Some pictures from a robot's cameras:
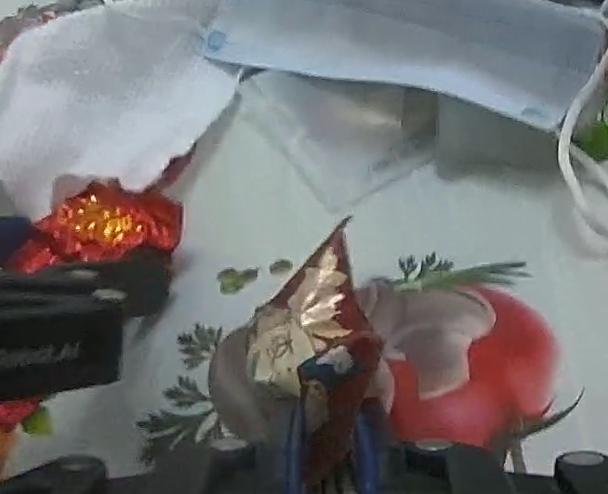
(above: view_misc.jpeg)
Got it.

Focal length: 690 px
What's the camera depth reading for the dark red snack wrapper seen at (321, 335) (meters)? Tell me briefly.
About 0.147 metres from the camera.
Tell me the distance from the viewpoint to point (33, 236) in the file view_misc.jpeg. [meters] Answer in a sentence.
Its depth is about 0.249 metres.
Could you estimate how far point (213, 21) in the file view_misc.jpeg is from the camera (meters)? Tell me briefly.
Roughly 0.324 metres from the viewpoint.
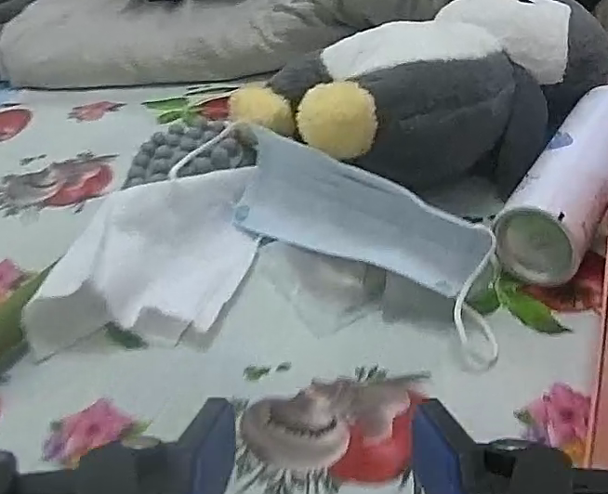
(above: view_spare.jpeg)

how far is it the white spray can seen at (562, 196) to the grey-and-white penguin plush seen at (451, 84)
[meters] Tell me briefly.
About 0.102 metres apart.
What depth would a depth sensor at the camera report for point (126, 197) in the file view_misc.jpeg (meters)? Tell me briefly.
0.251 metres, roughly.
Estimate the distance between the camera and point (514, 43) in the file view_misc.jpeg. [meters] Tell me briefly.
Estimated at 0.226 metres.
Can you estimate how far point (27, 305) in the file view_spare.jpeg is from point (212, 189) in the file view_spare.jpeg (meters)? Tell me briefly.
Roughly 0.154 metres in a straight line.
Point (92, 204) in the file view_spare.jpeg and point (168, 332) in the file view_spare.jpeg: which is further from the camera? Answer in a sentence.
Point (92, 204) in the file view_spare.jpeg is the more distant one.
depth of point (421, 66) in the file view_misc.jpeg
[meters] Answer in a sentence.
It's roughly 0.253 metres from the lens.
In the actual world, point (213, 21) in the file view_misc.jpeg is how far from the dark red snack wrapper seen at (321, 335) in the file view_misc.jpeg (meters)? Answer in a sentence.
That's roughly 0.224 metres.
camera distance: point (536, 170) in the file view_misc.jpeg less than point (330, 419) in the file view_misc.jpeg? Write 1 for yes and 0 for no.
0
